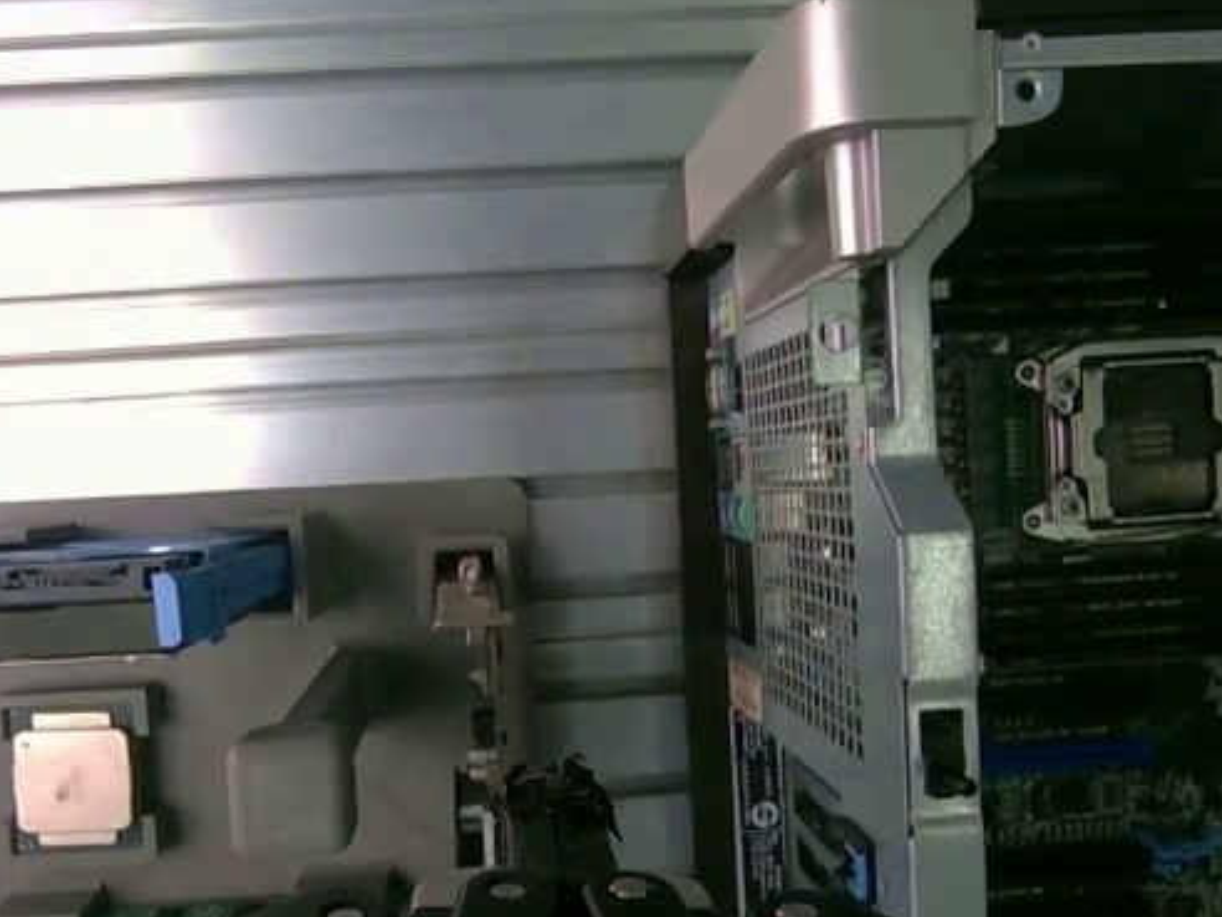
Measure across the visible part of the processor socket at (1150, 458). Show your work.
Real span ≈ 7.5 cm
Edges: (1146, 341), (1154, 540)
Apparent span = √((1154 − 1146)² + (540 − 341)²) = 199 px
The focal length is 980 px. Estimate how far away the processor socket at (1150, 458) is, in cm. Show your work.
Depth = focal length × real span / apparent span = 980 × 7.5 / 199 = 36.9 cm
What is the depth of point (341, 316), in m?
0.374
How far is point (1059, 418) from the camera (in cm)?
35.9
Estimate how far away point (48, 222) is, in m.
0.371
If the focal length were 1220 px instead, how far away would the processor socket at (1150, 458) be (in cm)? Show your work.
Depth = focal length × real span / apparent span = 1220 × 7.5 / 199 = 46.0 cm
